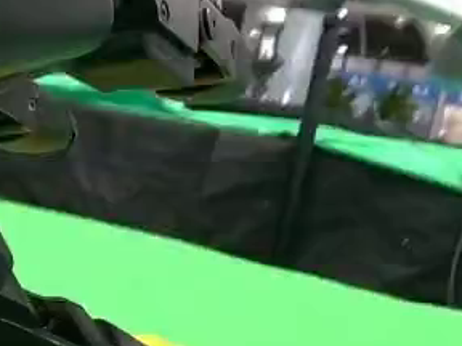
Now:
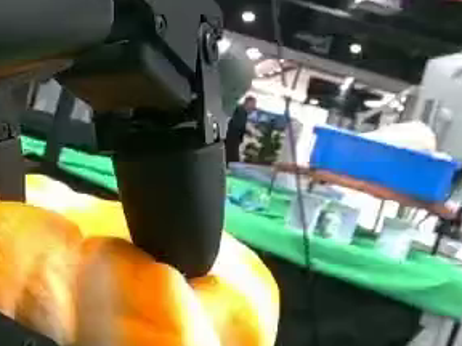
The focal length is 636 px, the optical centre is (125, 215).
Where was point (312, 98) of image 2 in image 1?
out of view
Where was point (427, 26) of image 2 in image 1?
out of view
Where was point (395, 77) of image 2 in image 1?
out of view
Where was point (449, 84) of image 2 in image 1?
out of view
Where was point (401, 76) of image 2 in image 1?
out of view
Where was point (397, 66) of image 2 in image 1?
out of view
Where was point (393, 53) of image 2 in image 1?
out of view
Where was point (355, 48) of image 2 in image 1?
out of view
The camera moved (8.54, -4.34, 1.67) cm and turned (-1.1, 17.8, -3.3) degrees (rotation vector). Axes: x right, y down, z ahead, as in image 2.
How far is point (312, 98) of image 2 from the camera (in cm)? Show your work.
Match in image 1: out of view, so can't triangulate
Estimated depth ≈ 600.1 cm
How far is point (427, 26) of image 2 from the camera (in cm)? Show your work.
Match in image 1: out of view, so can't triangulate
Estimated depth ≈ 594.2 cm
